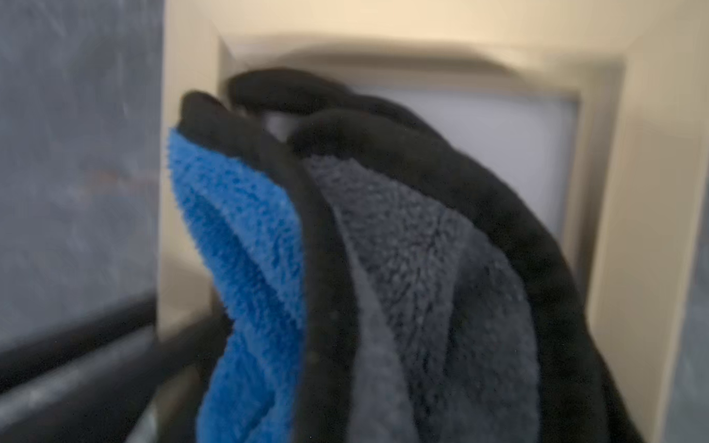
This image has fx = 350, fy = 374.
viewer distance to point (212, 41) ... 4.3 inches
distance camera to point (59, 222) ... 6.9 inches
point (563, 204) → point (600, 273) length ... 0.8 inches
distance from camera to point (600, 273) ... 3.1 inches
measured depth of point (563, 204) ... 3.5 inches
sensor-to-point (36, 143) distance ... 6.8 inches
